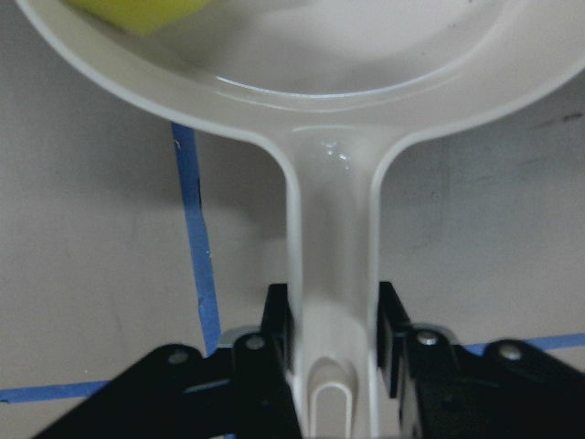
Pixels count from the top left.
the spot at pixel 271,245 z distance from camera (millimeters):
220
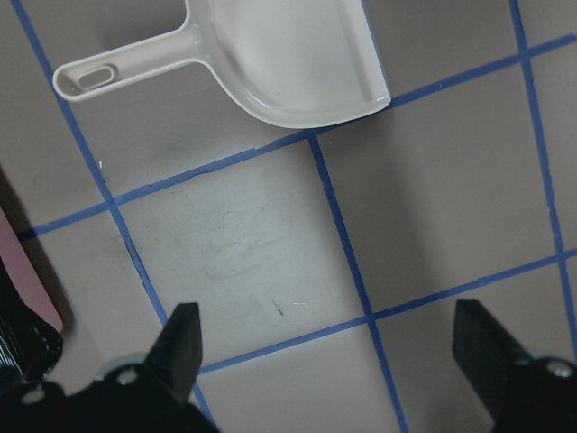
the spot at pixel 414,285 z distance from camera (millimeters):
496
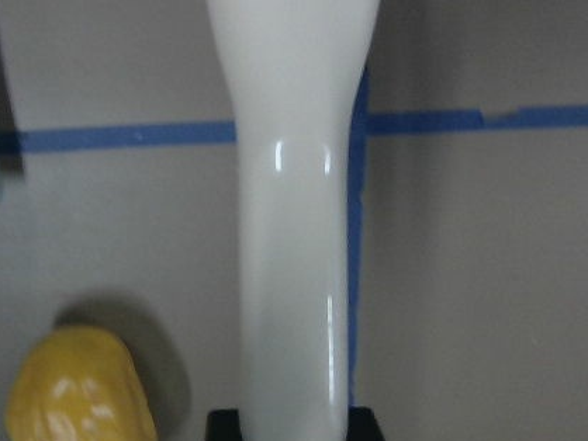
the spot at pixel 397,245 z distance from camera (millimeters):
296
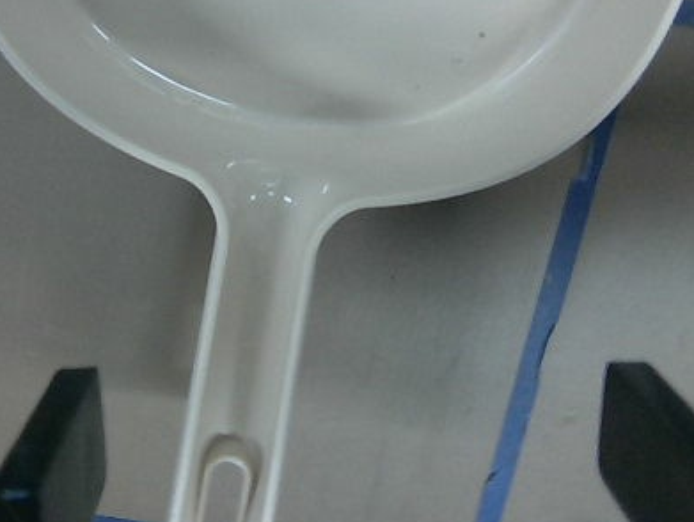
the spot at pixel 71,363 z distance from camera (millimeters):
309
